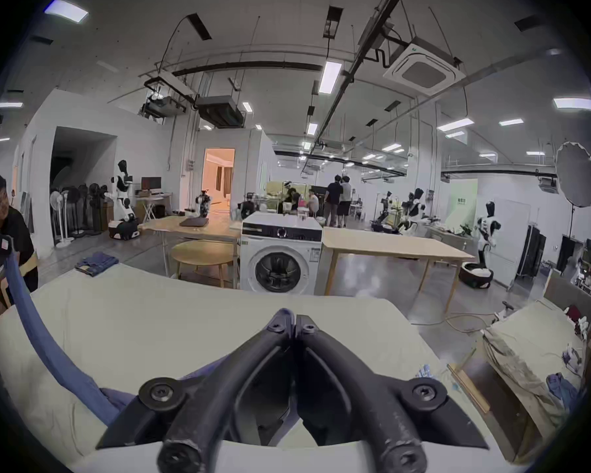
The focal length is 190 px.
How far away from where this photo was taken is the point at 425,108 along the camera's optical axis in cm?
452.4

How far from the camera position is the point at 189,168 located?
5.367 meters

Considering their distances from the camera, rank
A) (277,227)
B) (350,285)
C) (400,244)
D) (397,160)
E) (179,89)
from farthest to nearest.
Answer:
(397,160)
(179,89)
(350,285)
(400,244)
(277,227)

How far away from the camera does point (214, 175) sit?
20.306 feet

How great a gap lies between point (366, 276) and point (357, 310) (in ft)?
6.910

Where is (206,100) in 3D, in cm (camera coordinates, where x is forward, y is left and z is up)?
(383.7, 242.2, 369.5)

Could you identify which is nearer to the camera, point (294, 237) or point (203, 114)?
point (294, 237)

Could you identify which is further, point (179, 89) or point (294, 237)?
point (179, 89)

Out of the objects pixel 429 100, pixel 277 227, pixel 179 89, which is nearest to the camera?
pixel 277 227

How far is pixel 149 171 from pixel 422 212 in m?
7.289

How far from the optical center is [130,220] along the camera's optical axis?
2679 millimetres

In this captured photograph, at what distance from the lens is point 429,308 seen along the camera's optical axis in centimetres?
181.1

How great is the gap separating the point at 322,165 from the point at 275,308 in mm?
7237

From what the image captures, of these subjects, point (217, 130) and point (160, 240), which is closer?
point (160, 240)

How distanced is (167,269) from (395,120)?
7617mm

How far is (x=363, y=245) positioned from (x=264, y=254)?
77.1cm

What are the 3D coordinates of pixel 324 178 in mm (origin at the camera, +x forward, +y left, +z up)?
(7191, -1181, 2296)

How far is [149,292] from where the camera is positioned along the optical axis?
2.357 ft

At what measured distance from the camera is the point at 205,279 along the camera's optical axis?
1.998 meters

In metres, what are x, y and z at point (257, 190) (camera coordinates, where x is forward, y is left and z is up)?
(6.182, 1.308, 1.562)

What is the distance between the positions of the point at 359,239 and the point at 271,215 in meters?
0.842

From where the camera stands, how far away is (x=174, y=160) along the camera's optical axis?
4845mm

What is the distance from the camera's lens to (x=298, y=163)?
741.9 centimetres
